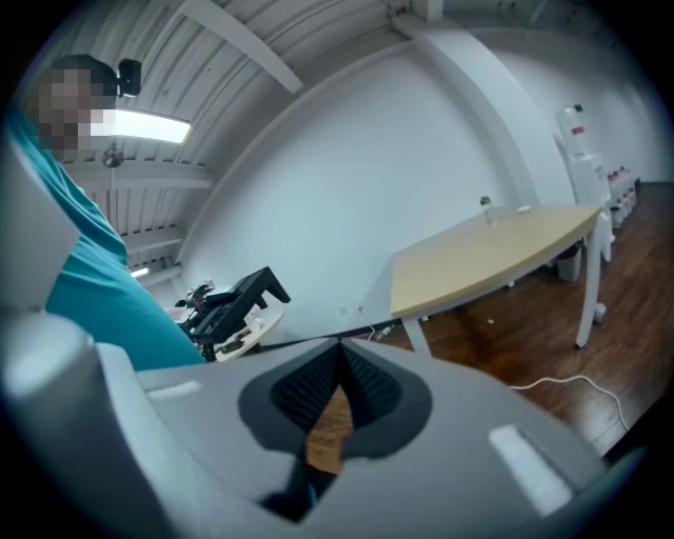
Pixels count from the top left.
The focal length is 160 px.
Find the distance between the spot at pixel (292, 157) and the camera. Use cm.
137.5 cm

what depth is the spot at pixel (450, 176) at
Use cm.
102.1 cm

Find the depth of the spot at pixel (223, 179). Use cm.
162.8 cm

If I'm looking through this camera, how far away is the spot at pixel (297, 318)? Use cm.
190.1 cm

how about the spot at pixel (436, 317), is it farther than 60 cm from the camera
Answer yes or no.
Yes

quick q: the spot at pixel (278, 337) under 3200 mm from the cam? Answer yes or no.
Yes

